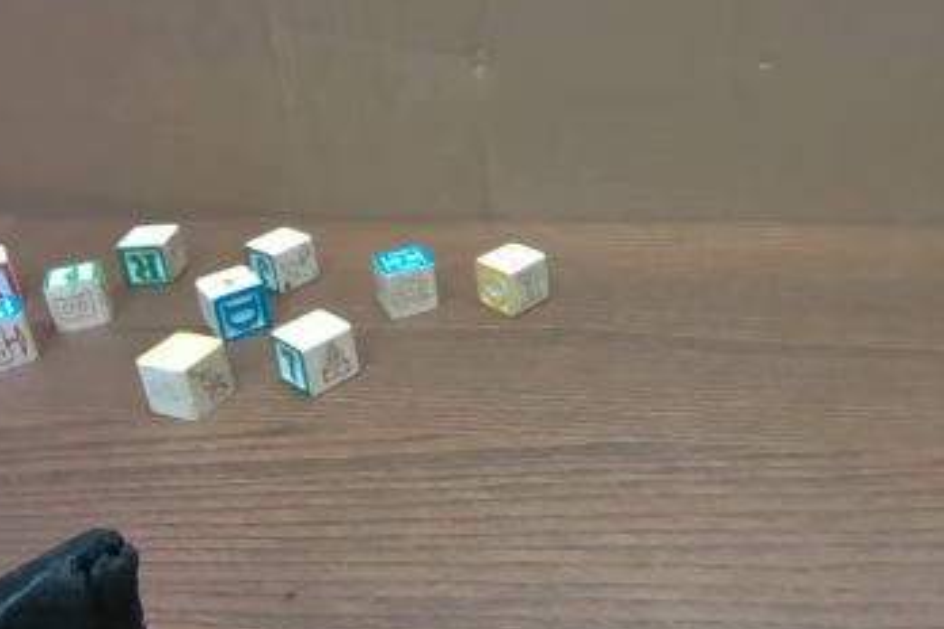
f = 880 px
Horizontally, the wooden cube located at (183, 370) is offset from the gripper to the left.
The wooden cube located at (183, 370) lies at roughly 43 cm from the camera.
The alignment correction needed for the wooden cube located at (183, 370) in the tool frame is 21 cm left and 16 cm down.
